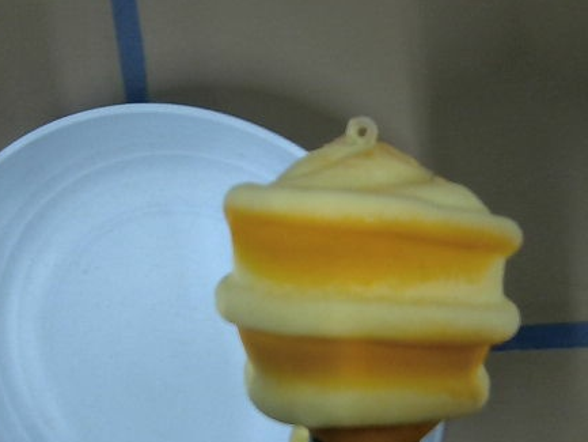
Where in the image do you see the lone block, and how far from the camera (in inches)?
lone block not found

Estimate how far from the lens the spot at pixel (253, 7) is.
8.9 inches

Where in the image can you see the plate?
(78, 323)

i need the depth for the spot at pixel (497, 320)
5.3 inches

